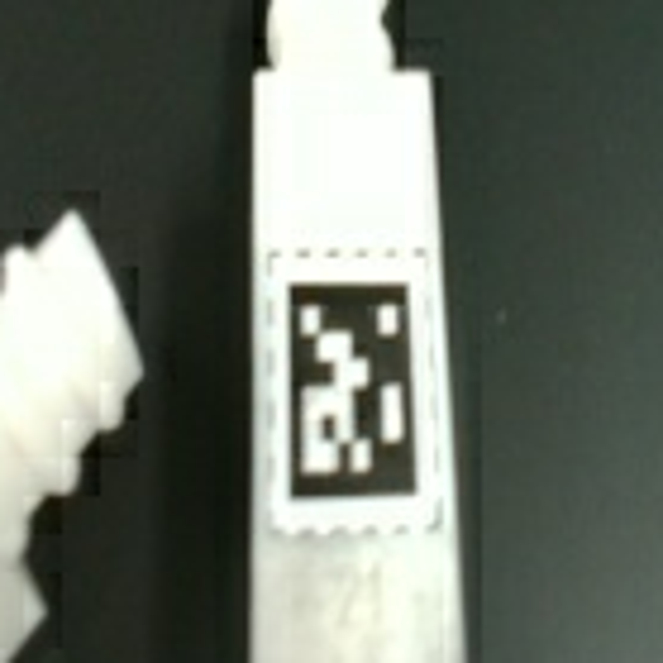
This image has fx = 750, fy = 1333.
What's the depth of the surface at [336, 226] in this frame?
12.2 centimeters
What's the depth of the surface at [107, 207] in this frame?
15.2 centimeters
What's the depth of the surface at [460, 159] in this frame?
16.3 centimeters
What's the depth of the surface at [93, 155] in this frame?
15.4 centimeters
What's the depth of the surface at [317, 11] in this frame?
13.9 centimeters
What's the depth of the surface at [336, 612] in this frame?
10.8 centimeters
